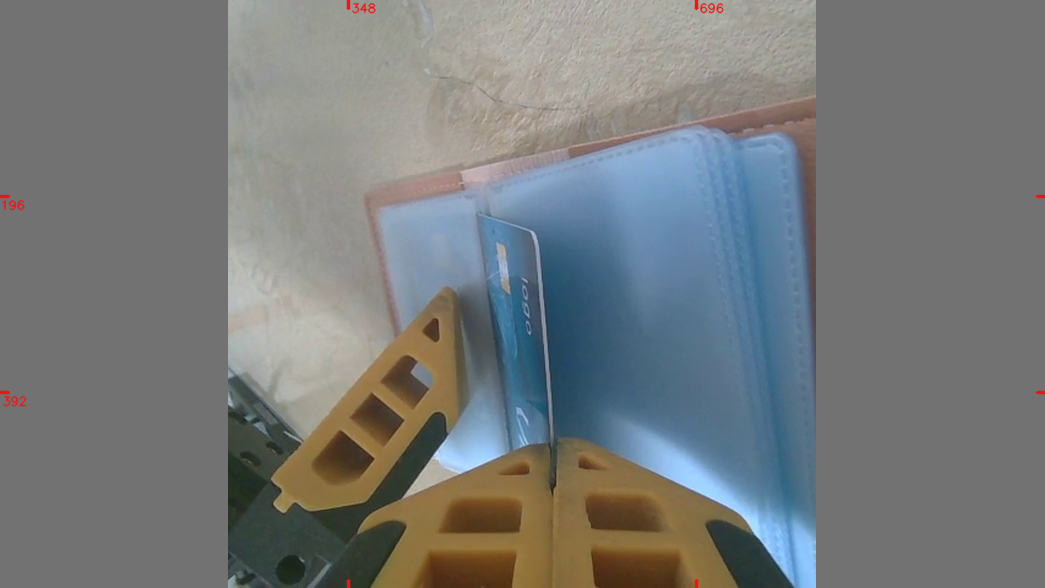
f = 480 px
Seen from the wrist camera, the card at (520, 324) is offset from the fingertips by 0.009 m left.
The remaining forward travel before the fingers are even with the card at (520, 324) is 0.025 m.
